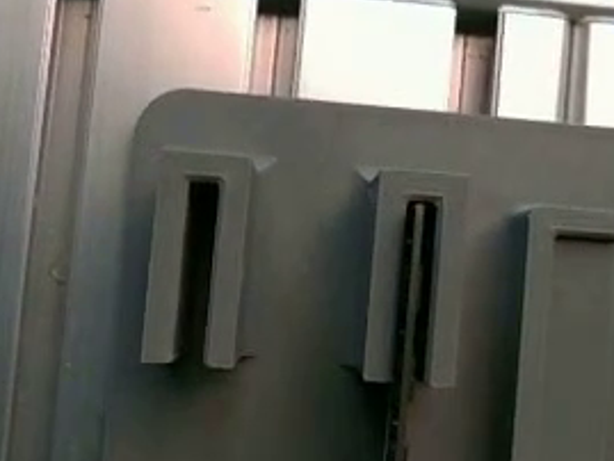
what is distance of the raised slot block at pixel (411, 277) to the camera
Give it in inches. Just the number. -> 5.8
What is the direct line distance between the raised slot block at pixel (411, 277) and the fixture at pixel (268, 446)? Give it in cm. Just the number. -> 4.7
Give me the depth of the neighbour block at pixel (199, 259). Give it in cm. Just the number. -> 15.4
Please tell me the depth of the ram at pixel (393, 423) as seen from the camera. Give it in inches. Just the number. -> 6.1
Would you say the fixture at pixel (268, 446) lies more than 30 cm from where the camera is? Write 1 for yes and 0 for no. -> 0
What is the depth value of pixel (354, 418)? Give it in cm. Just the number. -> 17.1
